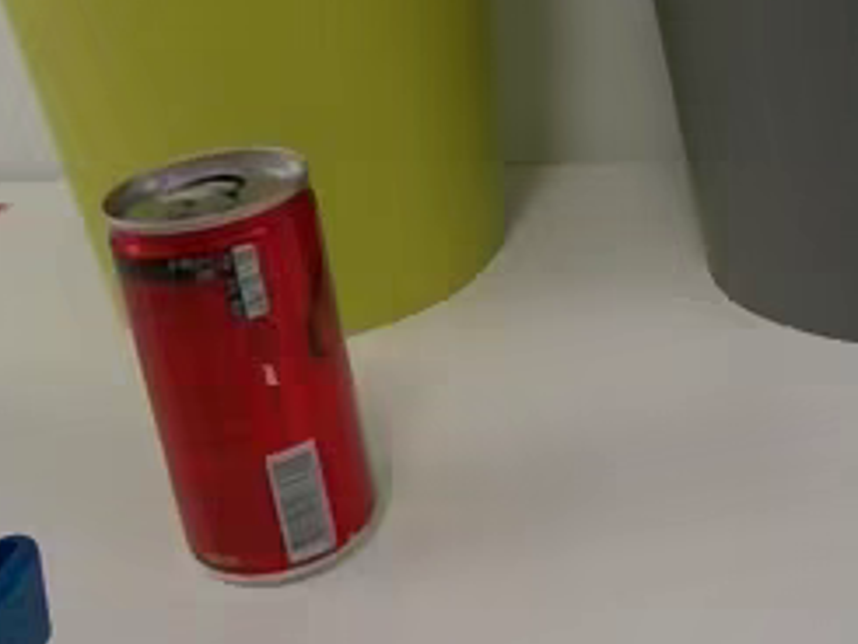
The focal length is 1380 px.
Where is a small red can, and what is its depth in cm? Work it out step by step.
Location: (229, 288)
Edge pixels: (199, 159), (289, 577)
Size in pixels = √((289 - 199)² + (577 - 159)²) = 428 px
Actual size ≈ 11.1 cm
Depth = focal length × actual size / size in pixels = 1380 × 11.1 / 428 = 35.8 cm
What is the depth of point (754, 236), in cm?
45.7
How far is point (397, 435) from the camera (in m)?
0.424
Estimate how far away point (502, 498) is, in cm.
38.6
